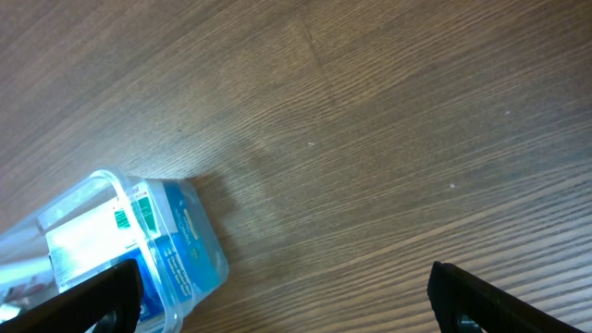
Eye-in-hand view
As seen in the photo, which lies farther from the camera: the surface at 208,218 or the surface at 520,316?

The surface at 208,218

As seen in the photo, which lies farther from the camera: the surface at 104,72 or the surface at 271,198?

The surface at 104,72

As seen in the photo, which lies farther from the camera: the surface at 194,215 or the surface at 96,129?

The surface at 96,129

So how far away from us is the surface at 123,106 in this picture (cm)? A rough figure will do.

34 cm

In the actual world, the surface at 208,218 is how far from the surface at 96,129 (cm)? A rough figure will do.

18 cm

